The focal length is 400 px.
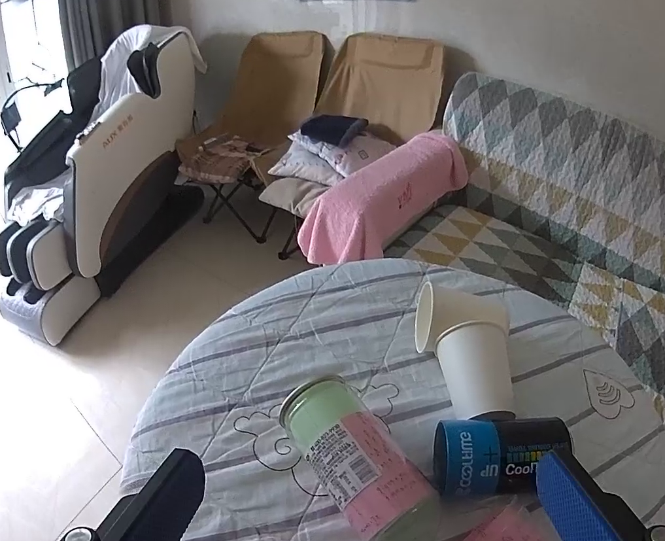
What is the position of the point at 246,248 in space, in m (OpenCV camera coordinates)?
(-0.385, -0.106, 1.793)

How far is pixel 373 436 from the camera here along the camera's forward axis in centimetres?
27.4

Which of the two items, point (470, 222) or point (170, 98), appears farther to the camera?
point (170, 98)

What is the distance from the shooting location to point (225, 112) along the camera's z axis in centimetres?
192.6

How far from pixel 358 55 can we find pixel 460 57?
417 mm

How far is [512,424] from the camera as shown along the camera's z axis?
0.276 m

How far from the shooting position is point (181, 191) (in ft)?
6.353

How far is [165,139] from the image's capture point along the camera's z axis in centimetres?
166.9

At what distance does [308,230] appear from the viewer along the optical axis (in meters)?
1.050

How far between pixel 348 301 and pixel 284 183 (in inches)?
41.51

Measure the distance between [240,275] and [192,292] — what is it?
0.213 metres

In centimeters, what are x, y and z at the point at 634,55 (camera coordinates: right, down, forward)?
(93.0, -75.5, 89.2)

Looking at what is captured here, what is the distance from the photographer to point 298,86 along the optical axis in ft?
5.600

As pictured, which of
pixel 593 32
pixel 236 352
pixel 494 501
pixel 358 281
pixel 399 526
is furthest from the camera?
pixel 593 32

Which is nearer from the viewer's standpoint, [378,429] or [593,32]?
[378,429]

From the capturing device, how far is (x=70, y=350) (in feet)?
4.480

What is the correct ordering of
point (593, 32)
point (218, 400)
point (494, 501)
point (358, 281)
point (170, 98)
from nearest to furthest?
1. point (494, 501)
2. point (218, 400)
3. point (358, 281)
4. point (593, 32)
5. point (170, 98)

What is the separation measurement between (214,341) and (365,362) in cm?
16.9

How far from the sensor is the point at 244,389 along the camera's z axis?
1.247ft

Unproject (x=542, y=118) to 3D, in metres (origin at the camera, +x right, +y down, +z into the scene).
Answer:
(0.649, -0.514, 1.104)

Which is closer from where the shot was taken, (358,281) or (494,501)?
(494,501)

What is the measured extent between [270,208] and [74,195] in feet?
3.207

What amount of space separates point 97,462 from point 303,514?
43.07 inches
